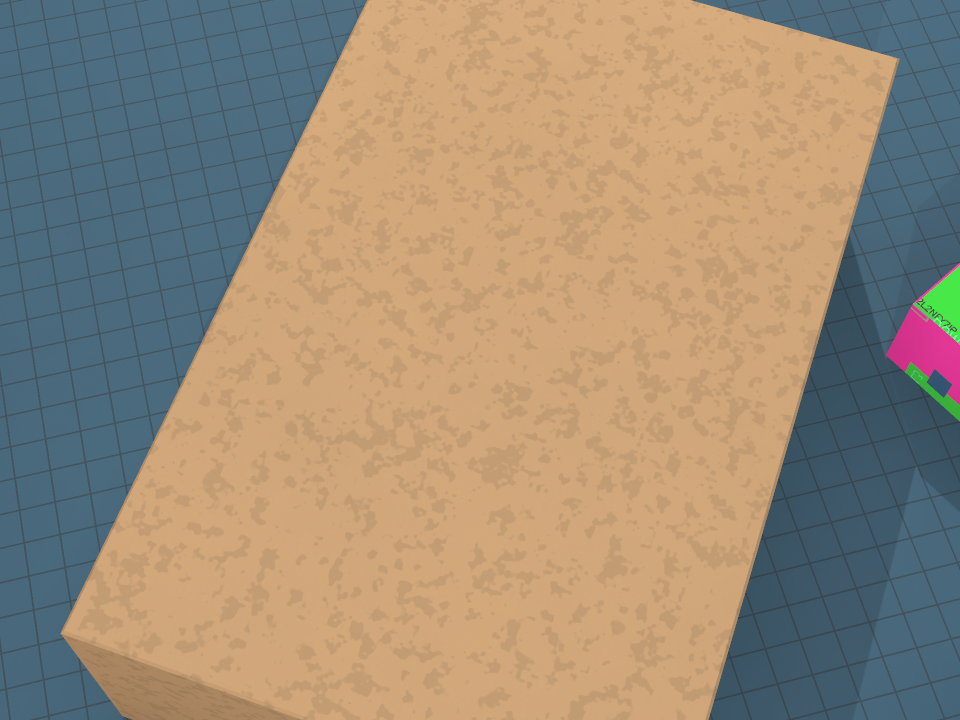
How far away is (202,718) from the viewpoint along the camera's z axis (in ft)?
1.427

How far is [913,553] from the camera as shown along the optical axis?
501mm

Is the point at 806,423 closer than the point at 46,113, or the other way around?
the point at 806,423

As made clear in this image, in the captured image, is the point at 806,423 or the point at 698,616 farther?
the point at 806,423

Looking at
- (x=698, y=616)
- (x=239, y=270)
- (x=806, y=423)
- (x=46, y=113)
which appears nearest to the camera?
(x=698, y=616)

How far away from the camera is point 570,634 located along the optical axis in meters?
0.402

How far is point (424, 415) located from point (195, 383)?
0.204 feet

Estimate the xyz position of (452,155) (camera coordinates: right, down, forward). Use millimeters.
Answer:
(-8, -59, 465)

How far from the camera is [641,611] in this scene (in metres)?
0.405

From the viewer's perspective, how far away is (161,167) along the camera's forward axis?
22.13 inches

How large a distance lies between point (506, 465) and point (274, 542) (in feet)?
0.208

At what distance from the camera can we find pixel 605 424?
1.403 feet

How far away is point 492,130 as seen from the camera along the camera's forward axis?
469 mm

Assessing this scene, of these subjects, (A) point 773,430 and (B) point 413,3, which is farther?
(B) point 413,3

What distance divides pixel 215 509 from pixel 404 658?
0.208 feet

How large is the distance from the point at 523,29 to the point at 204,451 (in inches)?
6.43

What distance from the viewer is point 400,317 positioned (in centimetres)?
44.1

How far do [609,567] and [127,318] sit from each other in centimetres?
20.7

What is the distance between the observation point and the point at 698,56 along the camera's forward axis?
0.482 meters

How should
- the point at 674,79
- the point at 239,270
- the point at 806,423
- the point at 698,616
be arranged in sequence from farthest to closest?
the point at 806,423 > the point at 674,79 > the point at 239,270 > the point at 698,616

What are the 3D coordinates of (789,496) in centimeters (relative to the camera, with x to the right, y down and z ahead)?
(9.8, 4.3, 50.9)

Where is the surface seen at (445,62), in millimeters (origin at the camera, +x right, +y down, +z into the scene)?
(-10, -89, 480)

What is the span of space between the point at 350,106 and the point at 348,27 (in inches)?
5.01
